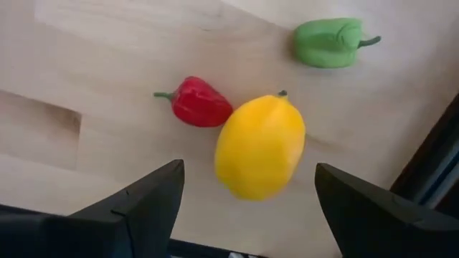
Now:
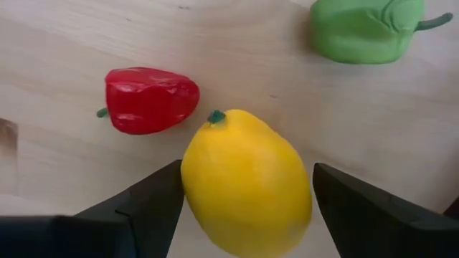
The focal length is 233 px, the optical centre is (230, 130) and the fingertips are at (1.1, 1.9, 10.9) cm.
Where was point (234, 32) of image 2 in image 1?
[241, 46]
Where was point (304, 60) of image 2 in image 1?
[290, 65]
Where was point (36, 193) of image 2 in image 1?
[89, 169]
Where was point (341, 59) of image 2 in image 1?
[314, 64]
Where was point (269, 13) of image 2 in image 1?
[265, 34]
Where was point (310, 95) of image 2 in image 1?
[295, 90]
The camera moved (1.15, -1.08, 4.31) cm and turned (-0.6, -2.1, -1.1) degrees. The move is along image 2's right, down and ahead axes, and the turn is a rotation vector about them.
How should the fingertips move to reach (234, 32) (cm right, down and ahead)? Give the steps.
Same point in image 1: (241, 46)
Lens distortion: small
With the camera's turn undone = (241, 46) rotated by (0.6, 2.1, 1.1) degrees = (251, 43)
Shift in x = 251 - 234 = 17 px
Pixels from centre = 251 - 230 = 21 px
Depth = (focal length × move right - pixels from centre × move ahead) / shift = (233 × 1.15 - 21 × 4.31) / 17 = (267.95 - 90.51) / 17 = 177.44 / 17 = 10.4 cm
Right of the camera = (x - centre x) × depth / focal length = (234 - 230) × 10.4 / 233 = 0.2 cm
Down from the camera = (y - centre y) × depth / focal length = (32 - 130) × 10.4 / 233 = -4.4 cm
Offset = (right, down, depth) - fingertips = (0.2, -4.4, 10.4) - (1.1, 1.9, 10.9) = (-0.9, -6.3, -0.5) cm
Between the fingers? no
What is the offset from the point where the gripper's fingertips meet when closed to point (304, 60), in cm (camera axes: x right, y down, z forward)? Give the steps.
Same point in image 1: (290, 65)
Lens distortion: small
With the camera's turn undone = (290, 65) rotated by (0.6, 2.1, 1.1) degrees = (301, 63)
Shift in x = 301 - 304 = -3 px, too small to triangulate
Estimated depth ≈ 10.3 cm
Right of the camera = (x - centre x) × depth / focal length = (304 - 230) × 10.3 / 233 = 3.3 cm
Down from the camera = (y - centre y) × depth / focal length = (60 - 130) × 10.3 / 233 = -3.1 cm
Offset = (right, down, depth) - fingertips = (3.3, -3.1, 10.3) - (1.1, 1.9, 10.9) = (2.2, -5.0, -0.6) cm
Between the fingers? no
